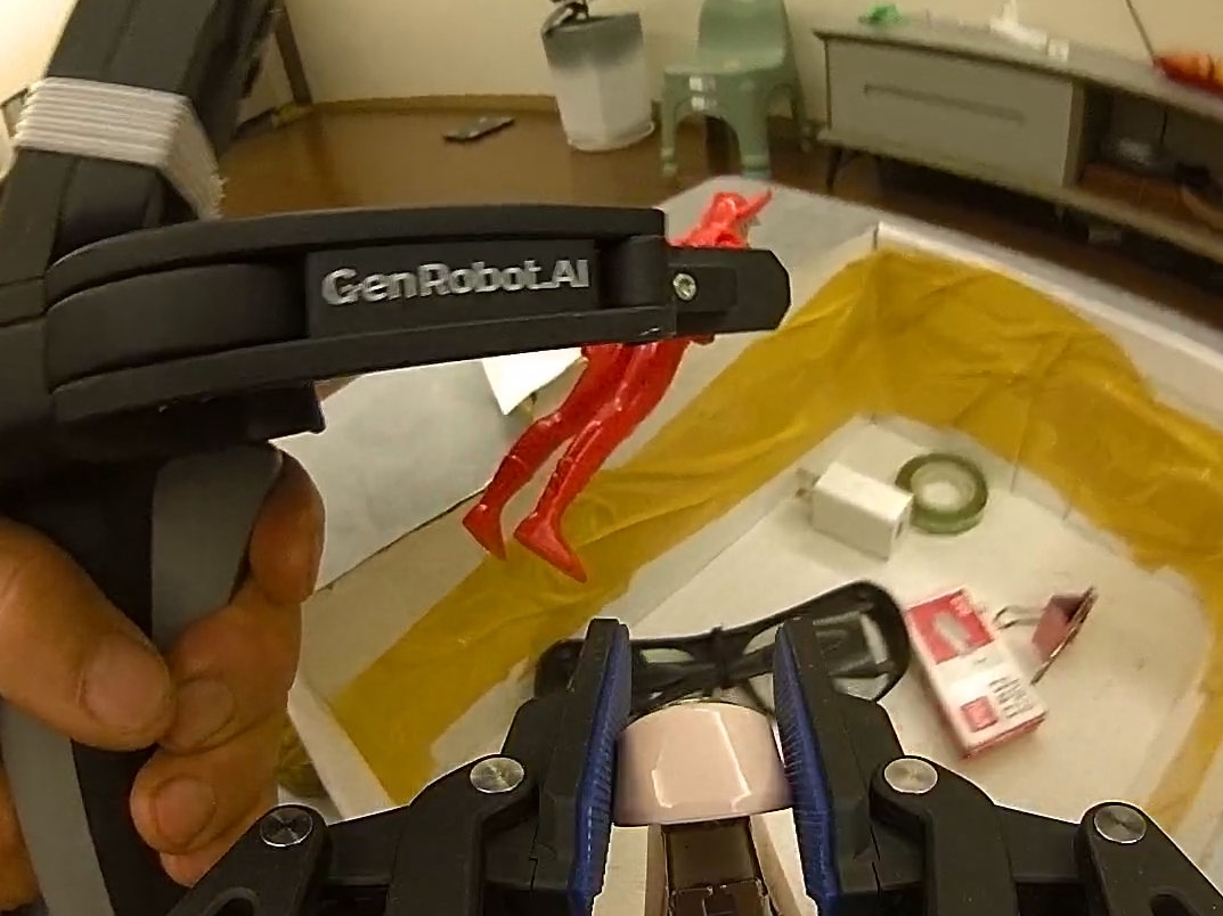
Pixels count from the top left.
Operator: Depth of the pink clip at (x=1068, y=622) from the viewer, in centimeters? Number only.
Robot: 24.6
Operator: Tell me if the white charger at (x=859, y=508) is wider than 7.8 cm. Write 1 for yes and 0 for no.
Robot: 0
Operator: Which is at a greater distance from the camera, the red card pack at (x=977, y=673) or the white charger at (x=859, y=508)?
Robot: white charger
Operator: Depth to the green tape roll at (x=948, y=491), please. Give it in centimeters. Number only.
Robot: 32.1
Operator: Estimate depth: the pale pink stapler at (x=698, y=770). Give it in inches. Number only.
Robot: 3.5
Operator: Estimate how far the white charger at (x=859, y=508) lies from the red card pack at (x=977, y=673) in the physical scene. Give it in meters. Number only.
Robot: 0.090
